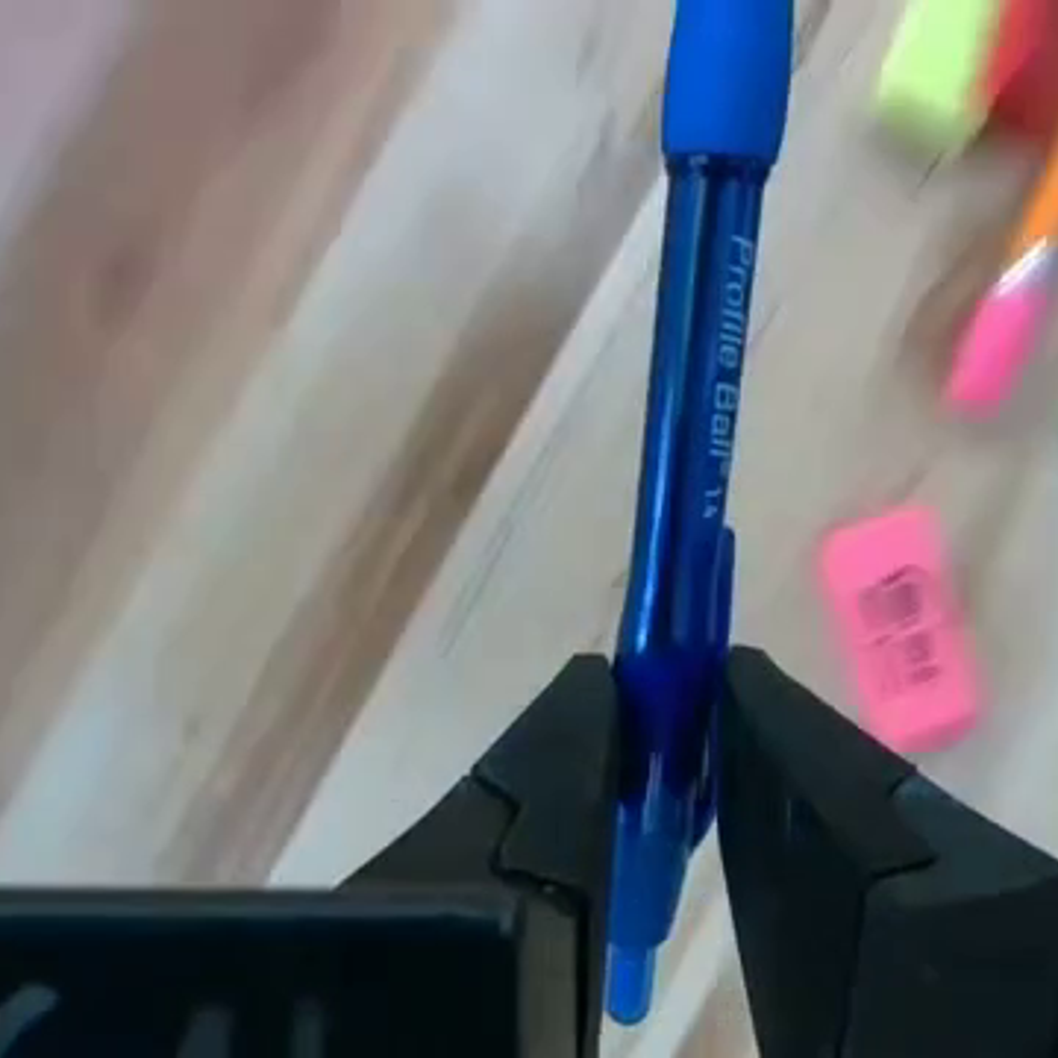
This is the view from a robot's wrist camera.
From the image, the width of the pink eraser at (886, 559) is estimated at 2.4 cm.
The actual length of the pink eraser at (886, 559) is close to 4.8 cm.
Comparing the blue pen at (730, 54) and the pink eraser at (886, 559), the smaller distance from the camera belongs to the blue pen.
